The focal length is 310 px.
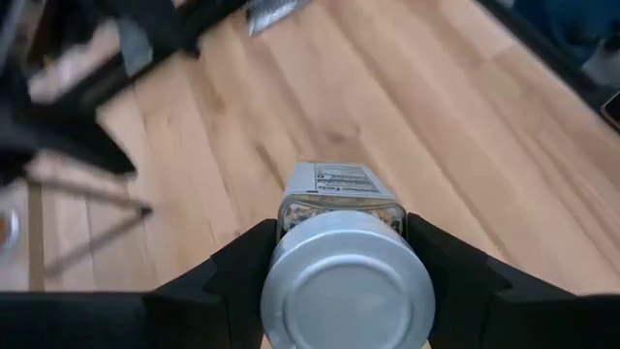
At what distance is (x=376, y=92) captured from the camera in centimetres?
36.2

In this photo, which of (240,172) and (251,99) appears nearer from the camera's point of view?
(240,172)

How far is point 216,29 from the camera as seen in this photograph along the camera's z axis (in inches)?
19.26

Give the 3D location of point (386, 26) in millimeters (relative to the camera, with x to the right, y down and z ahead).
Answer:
(91, -187, 386)

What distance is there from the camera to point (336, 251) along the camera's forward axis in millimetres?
72

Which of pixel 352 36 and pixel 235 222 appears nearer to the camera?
pixel 235 222

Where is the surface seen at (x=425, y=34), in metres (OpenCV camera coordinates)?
(0.132, -0.167, 0.364)

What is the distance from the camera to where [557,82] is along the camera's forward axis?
0.300m

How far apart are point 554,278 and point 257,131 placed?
1.108 feet

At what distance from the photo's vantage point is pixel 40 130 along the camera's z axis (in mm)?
132

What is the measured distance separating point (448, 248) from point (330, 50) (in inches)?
14.66

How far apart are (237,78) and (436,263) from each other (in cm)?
42.1

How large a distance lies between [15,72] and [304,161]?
25.7cm

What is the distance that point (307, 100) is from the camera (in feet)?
1.282

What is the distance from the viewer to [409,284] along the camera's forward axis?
0.072 m

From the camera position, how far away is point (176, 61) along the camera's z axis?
0.497m

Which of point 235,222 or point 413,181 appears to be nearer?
point 413,181

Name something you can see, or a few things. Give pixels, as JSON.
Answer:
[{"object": "squarish clear jar", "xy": [341, 205]}]
